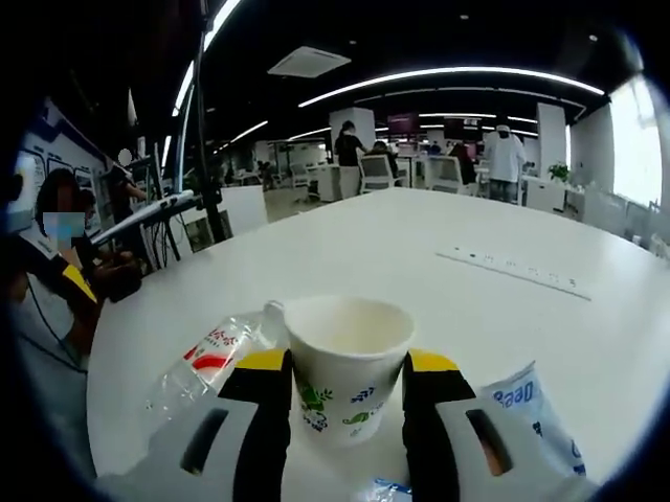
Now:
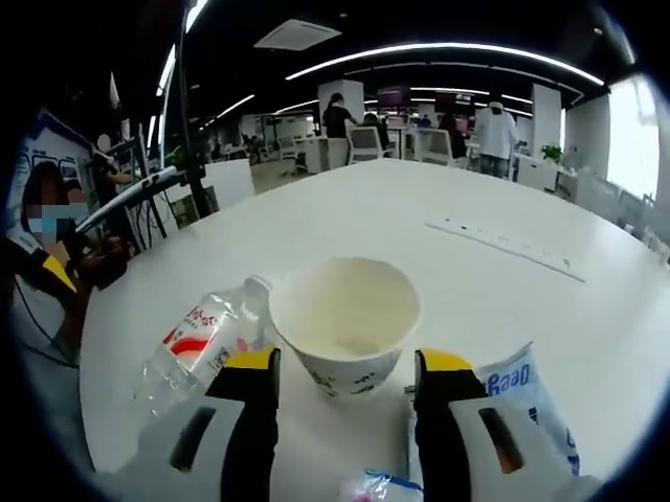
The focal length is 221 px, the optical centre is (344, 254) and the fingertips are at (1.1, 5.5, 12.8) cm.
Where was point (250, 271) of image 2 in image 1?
[267, 296]
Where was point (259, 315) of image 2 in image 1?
[275, 339]
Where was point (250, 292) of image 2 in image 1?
[268, 316]
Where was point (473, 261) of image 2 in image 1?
[481, 288]
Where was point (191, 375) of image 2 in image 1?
[211, 388]
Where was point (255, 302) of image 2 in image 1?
[272, 327]
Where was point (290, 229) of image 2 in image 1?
[304, 258]
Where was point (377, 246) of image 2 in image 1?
[388, 275]
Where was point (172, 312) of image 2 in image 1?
[190, 331]
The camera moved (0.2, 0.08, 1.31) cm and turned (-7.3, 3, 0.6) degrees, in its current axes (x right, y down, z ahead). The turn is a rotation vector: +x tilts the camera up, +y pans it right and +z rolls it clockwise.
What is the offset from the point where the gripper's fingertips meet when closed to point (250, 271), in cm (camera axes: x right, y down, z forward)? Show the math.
Match in image 1: (267, 296)
Lens distortion: small
Corrected for the turn = (267, 296) rotated by (7.3, -3, -0.6) degrees = (255, 269)
Shift in x = 255 - 250 = 5 px, too small to triangulate
Depth by eye ≈ 26.5 cm
Right of the camera ≈ -12.0 cm
Down from the camera ≈ 2.1 cm
From the fingertips = (right, down, depth) - fingertips = (-12.0, 2.1, 26.5) - (1.1, 5.5, 12.8) = (-13.1, -3.4, 13.7) cm
If I closed now, would that point be between the fingertips? no
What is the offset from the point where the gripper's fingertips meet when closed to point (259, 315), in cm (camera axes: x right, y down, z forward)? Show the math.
Match in image 1: (275, 339)
Lens distortion: small
Corrected for the turn = (275, 339) rotated by (7.3, -3, -0.6) degrees = (266, 310)
Shift in x = 266 - 259 = 7 px, too small to triangulate
Depth by eye ≈ 16.0 cm
Right of the camera ≈ -6.7 cm
Down from the camera ≈ 4.8 cm
From the fingertips = (right, down, depth) - fingertips = (-6.7, 4.8, 16.0) - (1.1, 5.5, 12.8) = (-7.8, -0.7, 3.2) cm
If I closed now, would that point be between the fingertips? no
